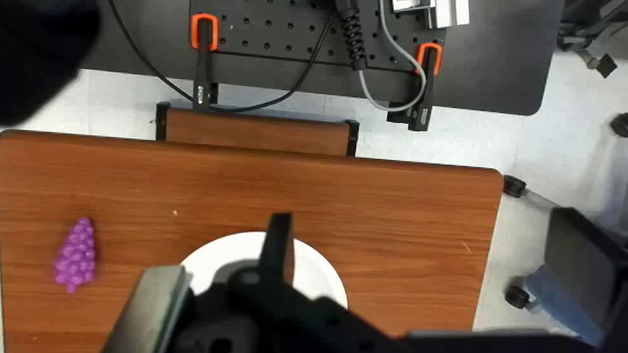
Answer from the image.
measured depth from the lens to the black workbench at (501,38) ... 549 millimetres
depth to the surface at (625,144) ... 1391 millimetres
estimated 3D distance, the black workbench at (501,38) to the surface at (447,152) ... 817 millimetres
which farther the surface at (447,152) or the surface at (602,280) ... the surface at (447,152)
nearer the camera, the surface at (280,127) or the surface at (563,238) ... the surface at (563,238)
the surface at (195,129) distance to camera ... 1112 millimetres
